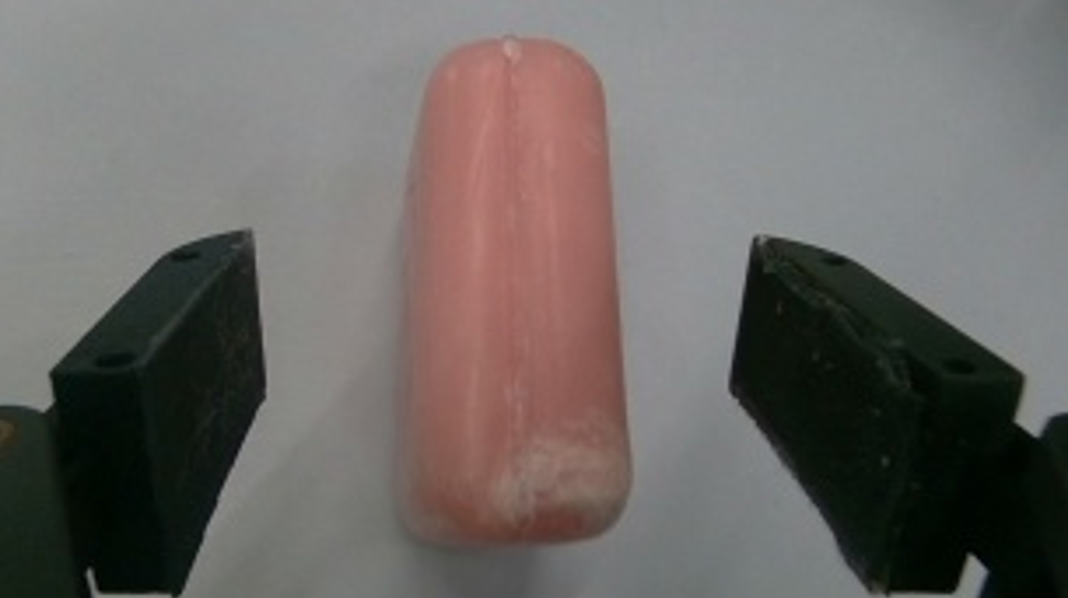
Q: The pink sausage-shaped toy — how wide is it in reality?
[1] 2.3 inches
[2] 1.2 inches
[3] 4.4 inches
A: [2]
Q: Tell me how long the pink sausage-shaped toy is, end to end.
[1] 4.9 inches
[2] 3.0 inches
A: [2]
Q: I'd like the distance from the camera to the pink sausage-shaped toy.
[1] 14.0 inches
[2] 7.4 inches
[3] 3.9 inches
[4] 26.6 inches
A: [3]
